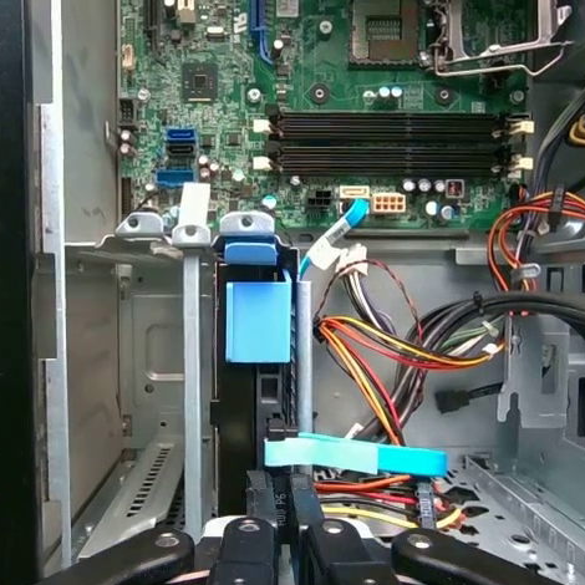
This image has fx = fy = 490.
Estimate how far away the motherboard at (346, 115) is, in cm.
28.5
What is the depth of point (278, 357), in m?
0.158
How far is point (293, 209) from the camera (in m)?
0.294
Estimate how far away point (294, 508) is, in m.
0.129
